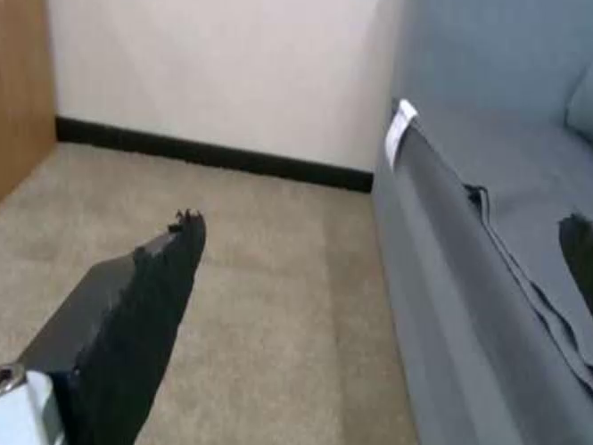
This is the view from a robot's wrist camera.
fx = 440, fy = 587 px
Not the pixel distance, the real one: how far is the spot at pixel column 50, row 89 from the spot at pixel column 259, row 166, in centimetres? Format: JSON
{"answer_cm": 51.0}

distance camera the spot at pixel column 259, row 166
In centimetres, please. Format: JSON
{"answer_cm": 120.4}

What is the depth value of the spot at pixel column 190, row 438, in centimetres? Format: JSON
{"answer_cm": 61.7}

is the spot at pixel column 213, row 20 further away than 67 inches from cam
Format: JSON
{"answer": false}

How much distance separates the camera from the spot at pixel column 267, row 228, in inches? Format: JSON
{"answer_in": 40.5}

